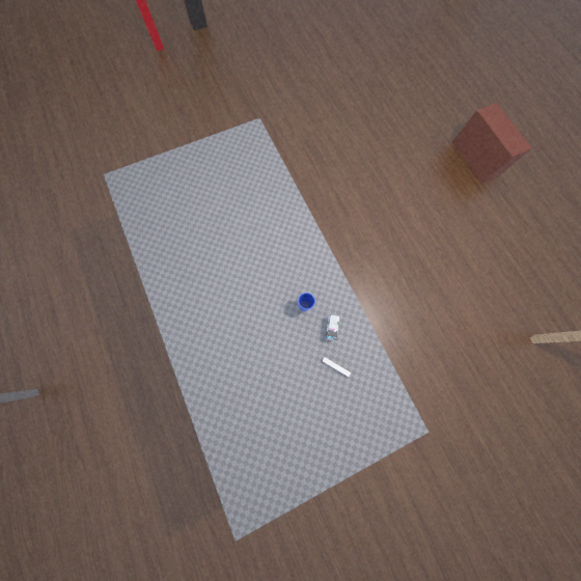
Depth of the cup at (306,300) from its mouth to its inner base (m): 0.077
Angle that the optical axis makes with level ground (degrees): 76
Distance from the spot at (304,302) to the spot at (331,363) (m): 0.212
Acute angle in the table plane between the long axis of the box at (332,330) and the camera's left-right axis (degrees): 80
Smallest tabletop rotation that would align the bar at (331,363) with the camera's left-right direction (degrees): 31
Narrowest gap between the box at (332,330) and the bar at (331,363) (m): 0.057
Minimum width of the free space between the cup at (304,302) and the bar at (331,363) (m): 0.154
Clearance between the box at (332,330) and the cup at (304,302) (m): 0.063
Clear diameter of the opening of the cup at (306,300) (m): 0.047
